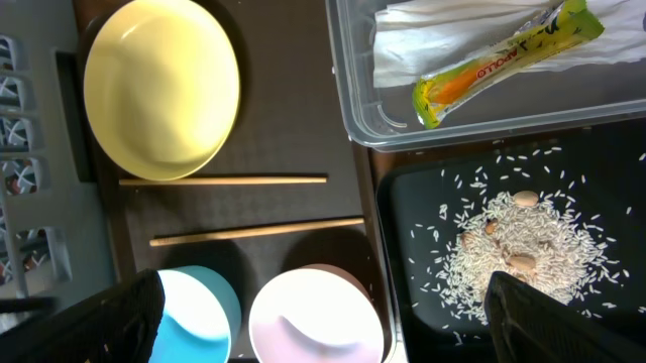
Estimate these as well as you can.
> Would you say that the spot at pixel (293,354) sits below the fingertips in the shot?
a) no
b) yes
b) yes
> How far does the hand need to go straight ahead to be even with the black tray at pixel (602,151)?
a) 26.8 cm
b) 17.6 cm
b) 17.6 cm
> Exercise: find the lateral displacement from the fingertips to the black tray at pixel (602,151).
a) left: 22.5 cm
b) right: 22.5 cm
b) right: 22.5 cm
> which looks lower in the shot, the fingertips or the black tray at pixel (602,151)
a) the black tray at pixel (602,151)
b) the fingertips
b) the fingertips
